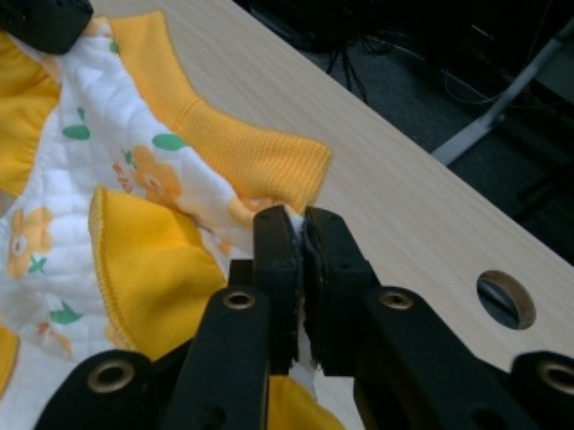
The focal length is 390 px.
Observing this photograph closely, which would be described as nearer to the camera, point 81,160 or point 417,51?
point 81,160

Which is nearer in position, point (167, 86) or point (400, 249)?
point (167, 86)

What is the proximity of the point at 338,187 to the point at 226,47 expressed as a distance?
0.201 meters

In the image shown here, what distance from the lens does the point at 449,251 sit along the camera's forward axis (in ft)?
1.085

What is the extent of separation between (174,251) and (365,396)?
0.053 metres

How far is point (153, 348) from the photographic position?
0.282 ft

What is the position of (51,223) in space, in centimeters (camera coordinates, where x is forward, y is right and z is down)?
(13.8, -8.7, 0.3)

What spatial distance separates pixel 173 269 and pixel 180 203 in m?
0.019

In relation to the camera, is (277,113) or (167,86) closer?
(167,86)

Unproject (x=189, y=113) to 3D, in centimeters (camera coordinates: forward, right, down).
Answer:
(11.6, -3.0, -3.1)

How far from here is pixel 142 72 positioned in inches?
5.47

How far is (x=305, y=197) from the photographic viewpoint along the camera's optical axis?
95 millimetres

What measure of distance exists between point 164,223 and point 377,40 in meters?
1.846

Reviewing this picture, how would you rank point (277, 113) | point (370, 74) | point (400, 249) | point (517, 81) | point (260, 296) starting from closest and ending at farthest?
point (260, 296)
point (400, 249)
point (277, 113)
point (517, 81)
point (370, 74)

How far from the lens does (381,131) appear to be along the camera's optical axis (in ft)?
1.298

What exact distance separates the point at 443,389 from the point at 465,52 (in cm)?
202.2

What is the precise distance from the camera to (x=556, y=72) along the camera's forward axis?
1.296 m

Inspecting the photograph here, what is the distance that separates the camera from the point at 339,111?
0.397m

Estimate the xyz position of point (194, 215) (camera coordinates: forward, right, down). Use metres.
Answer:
(0.100, -0.024, 0.000)

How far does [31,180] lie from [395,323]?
0.467ft

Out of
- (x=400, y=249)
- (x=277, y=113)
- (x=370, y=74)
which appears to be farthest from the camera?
(x=370, y=74)

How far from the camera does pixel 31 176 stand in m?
0.143

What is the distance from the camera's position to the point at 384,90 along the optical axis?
1535mm
